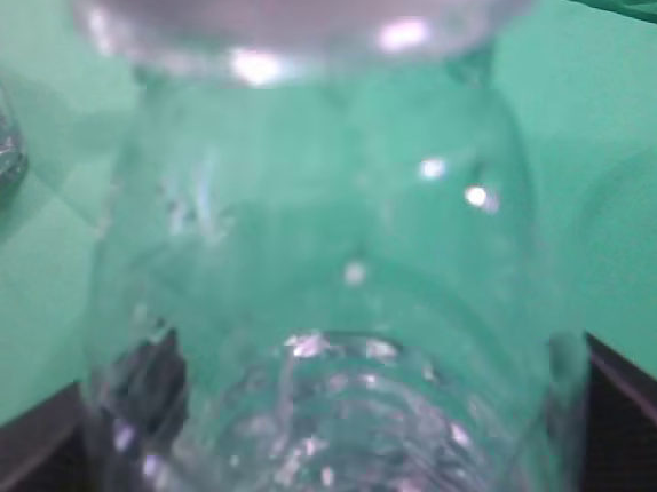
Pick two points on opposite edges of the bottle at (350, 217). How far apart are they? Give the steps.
Actual span: about 20.1 cm
Edges: (104, 217), (537, 217)
Span in the image = 537 - 104 = 433 px
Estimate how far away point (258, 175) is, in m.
0.294
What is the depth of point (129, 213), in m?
0.269
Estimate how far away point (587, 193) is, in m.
0.267
